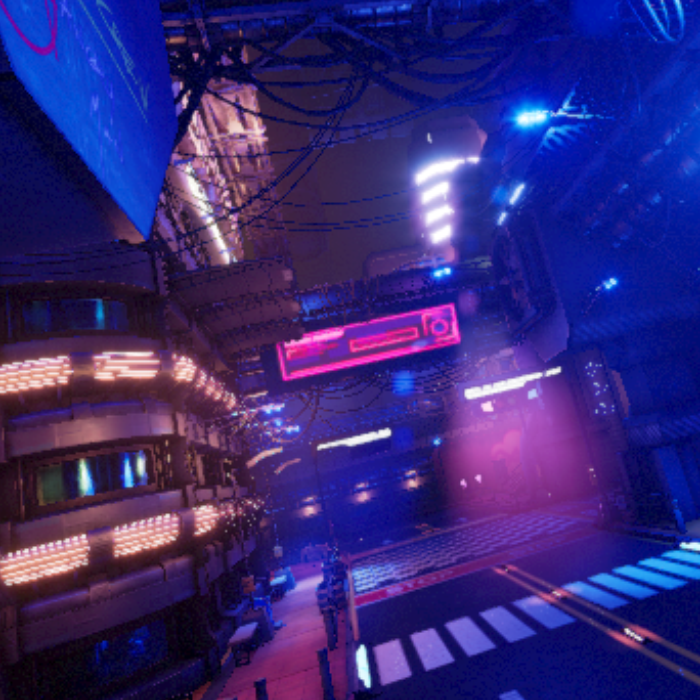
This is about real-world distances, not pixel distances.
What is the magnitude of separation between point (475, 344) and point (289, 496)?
1126 inches

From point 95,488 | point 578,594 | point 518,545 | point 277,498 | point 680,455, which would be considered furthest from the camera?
point 277,498

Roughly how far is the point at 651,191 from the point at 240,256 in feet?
82.0

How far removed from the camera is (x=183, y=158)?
88.4ft

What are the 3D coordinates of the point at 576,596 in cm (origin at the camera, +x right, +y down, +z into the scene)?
(641, 682, 1836)

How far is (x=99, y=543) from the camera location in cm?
1850

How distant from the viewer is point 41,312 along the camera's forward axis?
67.9 feet

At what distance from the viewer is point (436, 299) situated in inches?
1741

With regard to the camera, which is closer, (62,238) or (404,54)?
(62,238)

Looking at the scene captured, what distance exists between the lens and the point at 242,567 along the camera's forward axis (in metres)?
33.5

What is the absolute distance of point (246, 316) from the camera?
103 ft

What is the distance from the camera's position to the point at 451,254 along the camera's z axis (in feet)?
234

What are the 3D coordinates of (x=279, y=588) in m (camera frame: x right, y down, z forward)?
(-3.12, 11.61, 35.19)

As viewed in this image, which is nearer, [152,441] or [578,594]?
[578,594]

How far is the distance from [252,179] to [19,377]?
26.0m

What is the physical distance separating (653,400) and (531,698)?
50.9 feet

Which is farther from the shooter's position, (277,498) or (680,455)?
(277,498)

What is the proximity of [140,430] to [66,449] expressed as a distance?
1924mm

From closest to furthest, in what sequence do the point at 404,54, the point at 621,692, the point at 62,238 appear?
the point at 62,238 → the point at 621,692 → the point at 404,54

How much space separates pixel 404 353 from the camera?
44.5 metres

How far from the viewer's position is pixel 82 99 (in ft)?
19.7

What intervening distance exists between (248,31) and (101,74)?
859cm

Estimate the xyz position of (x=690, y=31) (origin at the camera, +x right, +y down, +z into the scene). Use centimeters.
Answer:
(795, -744, 1353)
